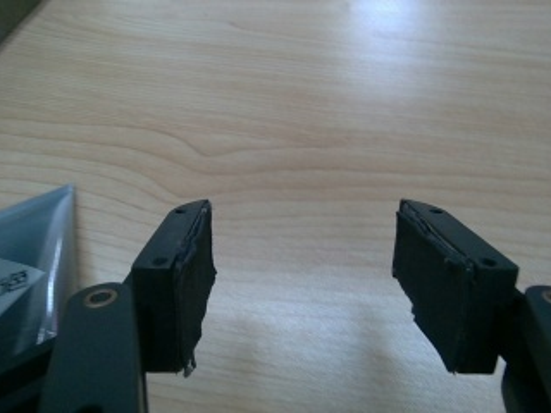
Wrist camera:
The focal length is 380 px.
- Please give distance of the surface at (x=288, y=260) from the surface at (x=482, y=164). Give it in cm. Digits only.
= 9.9
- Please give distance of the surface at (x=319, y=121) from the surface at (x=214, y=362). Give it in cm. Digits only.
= 12.2
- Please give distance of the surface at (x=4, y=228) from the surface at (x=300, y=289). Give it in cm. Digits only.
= 12.9
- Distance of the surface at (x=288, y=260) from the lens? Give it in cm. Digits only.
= 15.0
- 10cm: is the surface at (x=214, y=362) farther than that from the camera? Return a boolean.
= true
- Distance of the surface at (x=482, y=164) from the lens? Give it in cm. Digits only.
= 16.9
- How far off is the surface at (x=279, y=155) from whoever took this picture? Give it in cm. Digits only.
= 17.9
